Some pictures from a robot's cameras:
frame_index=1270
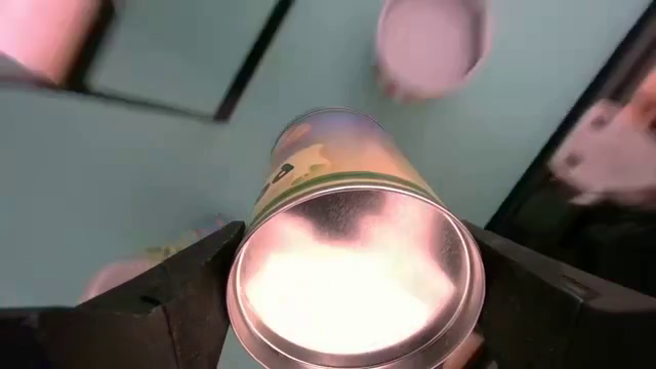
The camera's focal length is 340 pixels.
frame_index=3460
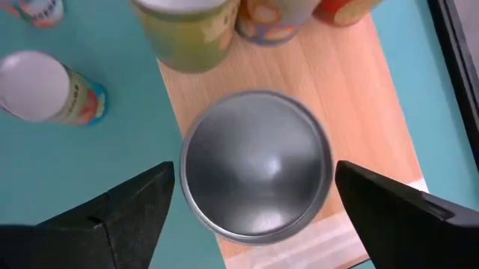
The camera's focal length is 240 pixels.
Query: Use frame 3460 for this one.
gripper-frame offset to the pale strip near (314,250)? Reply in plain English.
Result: To get to the pale strip near (314,250): 5.6 cm to the right, 11.3 cm down and 6.4 cm forward.
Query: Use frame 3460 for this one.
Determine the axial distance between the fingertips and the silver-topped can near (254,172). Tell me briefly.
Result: 1.3 cm or so.
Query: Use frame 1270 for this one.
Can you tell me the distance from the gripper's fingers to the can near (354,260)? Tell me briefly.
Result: 2.9 cm from the fingertips.
